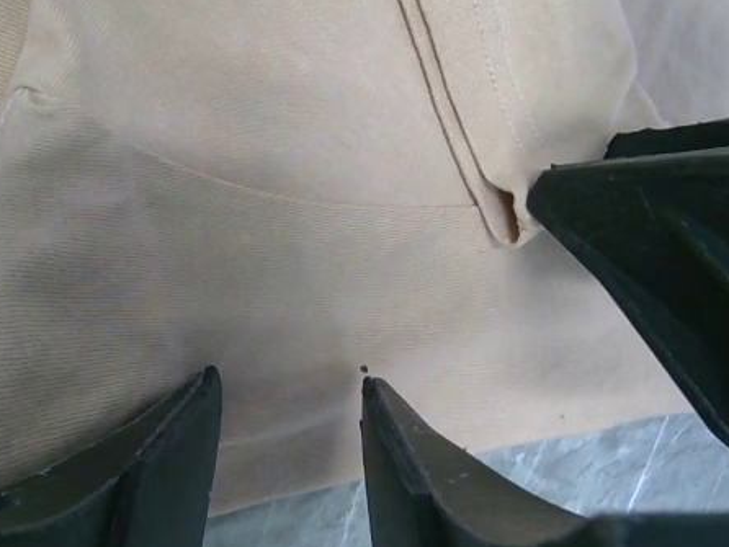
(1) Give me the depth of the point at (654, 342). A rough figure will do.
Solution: 153 mm.
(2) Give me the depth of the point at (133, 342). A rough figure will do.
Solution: 135 mm.
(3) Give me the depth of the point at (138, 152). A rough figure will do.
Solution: 130 mm.
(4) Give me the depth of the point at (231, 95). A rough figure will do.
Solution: 141 mm.
